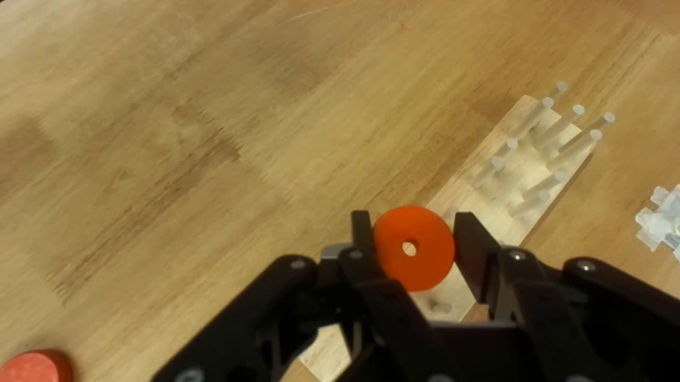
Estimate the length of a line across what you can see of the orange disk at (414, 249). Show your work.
Actual span ≈ 3.6 cm
Edge pixels: (409, 206), (420, 290)
Span in pixels = √((420 − 409)² + (290 − 206)²) = 85 px
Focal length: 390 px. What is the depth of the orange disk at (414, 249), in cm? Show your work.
Depth = focal length × actual span / span in pixels = 390 × 3.6 / 85 = 16.5 cm
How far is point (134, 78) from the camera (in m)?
0.27
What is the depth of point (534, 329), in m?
0.09
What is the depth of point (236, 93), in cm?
26.9
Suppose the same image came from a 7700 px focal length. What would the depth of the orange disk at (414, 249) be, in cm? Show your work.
Depth = focal length × actual span / span in pixels = 7700 × 3.6 / 85 = 326.1 cm
